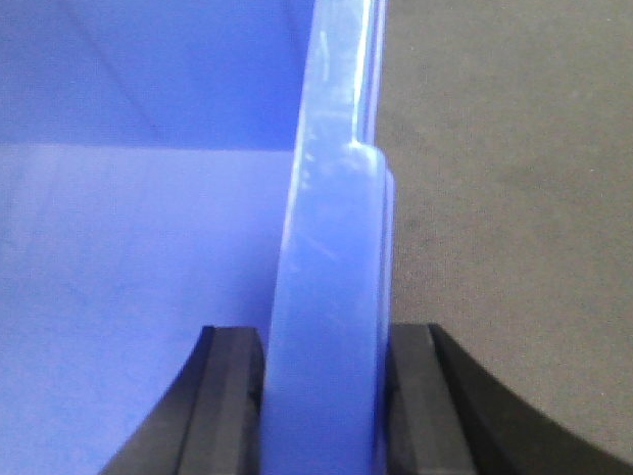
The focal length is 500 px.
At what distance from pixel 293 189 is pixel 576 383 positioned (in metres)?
0.377

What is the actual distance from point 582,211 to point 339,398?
460 millimetres

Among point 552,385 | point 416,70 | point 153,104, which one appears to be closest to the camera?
point 153,104

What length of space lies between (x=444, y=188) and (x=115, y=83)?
338 millimetres

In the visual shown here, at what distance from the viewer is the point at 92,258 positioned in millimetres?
306

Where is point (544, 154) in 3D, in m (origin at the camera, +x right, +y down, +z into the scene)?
(0.234, -0.085, 0.520)

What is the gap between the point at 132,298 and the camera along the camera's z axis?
294 mm

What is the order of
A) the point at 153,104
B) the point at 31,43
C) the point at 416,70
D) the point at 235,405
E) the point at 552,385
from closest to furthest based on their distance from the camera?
the point at 235,405, the point at 31,43, the point at 153,104, the point at 552,385, the point at 416,70

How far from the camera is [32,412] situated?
0.275 metres

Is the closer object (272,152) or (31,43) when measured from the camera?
(31,43)

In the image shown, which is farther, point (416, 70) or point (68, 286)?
point (416, 70)

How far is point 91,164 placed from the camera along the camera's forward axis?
0.328 meters

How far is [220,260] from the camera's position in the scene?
0.297m

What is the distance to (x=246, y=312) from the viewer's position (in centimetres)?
28.7

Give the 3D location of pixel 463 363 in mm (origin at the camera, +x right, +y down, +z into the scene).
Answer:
(27, 23, 95)

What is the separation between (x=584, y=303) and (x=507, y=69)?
294 mm

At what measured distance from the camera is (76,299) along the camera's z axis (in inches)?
11.67

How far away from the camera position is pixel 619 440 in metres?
0.379

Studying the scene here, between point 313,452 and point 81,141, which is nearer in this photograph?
point 313,452

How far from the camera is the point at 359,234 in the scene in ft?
0.348

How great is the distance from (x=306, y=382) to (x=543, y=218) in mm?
443

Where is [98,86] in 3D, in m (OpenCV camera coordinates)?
(-0.119, -0.083, 0.274)

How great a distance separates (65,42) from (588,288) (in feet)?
1.407
